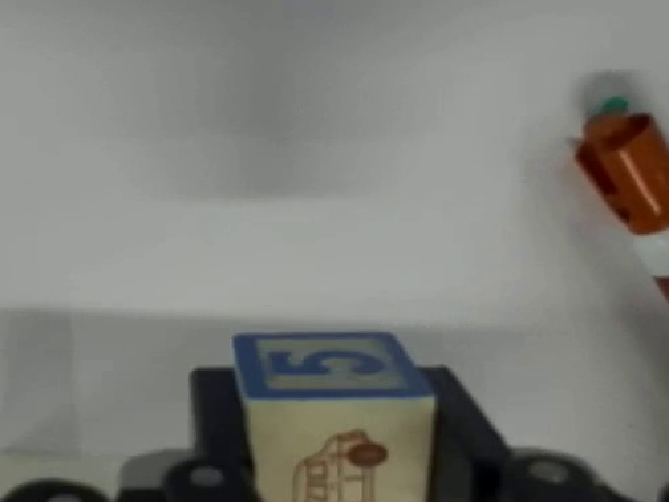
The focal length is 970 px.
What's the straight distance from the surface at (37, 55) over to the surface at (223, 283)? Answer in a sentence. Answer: The straight-line distance between the surface at (37, 55) and the surface at (223, 283) is 0.07 metres.
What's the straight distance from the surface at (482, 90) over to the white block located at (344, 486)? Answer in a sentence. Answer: The straight-line distance between the surface at (482, 90) and the white block located at (344, 486) is 0.11 metres.
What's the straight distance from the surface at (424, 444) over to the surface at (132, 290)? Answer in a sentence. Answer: The straight-line distance between the surface at (424, 444) and the surface at (132, 290) is 0.10 metres.
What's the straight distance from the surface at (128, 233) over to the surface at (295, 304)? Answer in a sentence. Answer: The straight-line distance between the surface at (128, 233) and the surface at (295, 304) is 0.05 metres.
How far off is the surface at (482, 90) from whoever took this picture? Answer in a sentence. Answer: Seen from the camera, the surface at (482, 90) lies at a depth of 0.24 metres.
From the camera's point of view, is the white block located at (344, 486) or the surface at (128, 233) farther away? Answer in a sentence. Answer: Of the surface at (128, 233) and the white block located at (344, 486), the more remote from the camera is the surface at (128, 233).
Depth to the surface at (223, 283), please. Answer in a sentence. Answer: Seen from the camera, the surface at (223, 283) lies at a depth of 0.24 metres.
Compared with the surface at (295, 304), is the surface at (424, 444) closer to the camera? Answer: Yep
